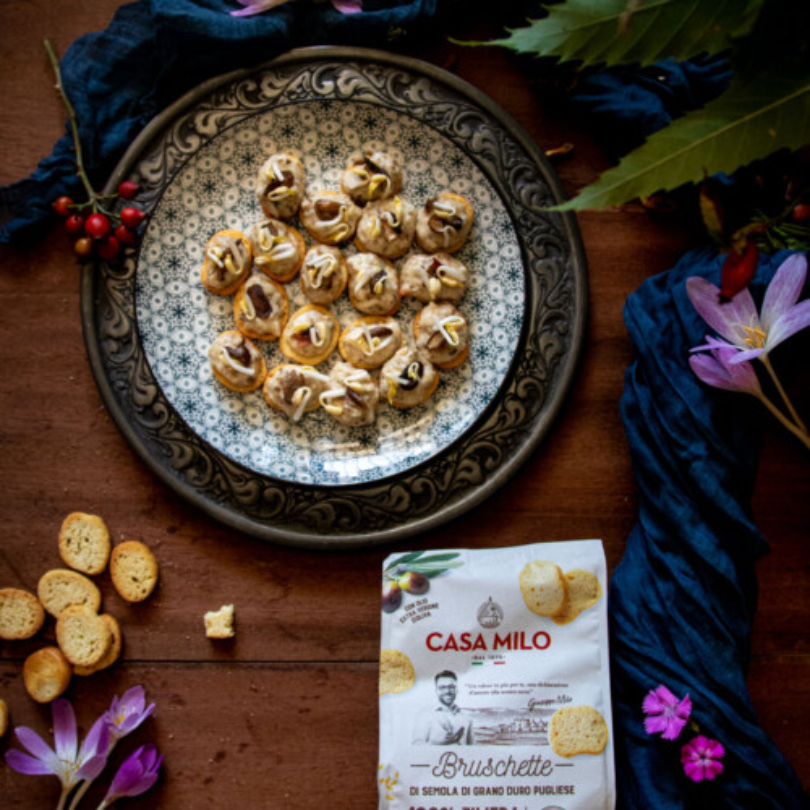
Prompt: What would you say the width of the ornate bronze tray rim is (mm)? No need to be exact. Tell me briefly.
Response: Around 322 mm, I'd say.

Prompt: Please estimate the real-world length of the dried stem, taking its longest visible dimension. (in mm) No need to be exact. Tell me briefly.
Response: Around 118 mm long.

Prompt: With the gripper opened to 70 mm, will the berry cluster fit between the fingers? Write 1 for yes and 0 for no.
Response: 1

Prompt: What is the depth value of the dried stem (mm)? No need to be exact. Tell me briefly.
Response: About 790 mm from the camera.

